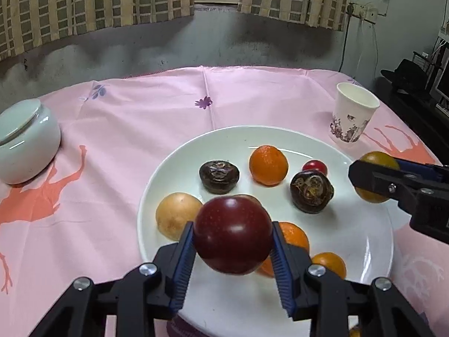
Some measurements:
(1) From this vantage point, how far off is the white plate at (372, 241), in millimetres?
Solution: 196 millimetres
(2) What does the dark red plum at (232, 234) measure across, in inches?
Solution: 1.5 inches
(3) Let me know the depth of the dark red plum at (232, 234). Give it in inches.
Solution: 3.9 inches
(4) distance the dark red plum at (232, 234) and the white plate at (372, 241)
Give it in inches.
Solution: 7.2 inches
